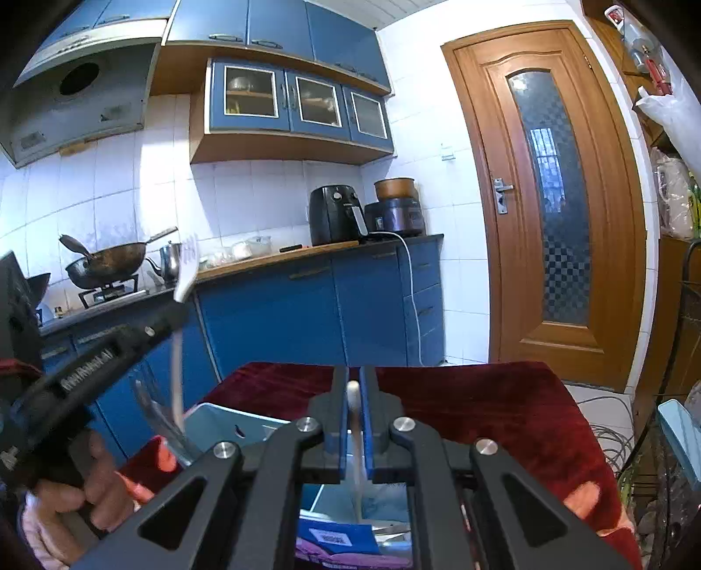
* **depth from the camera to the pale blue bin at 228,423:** 7.7 in
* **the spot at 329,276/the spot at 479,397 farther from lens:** the spot at 329,276
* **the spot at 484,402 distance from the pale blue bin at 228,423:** 11.9 in
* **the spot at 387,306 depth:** 45.3 in
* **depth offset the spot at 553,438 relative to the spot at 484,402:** -4.0 in
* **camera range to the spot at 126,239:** 31.5 in
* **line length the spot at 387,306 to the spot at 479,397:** 33.1 in
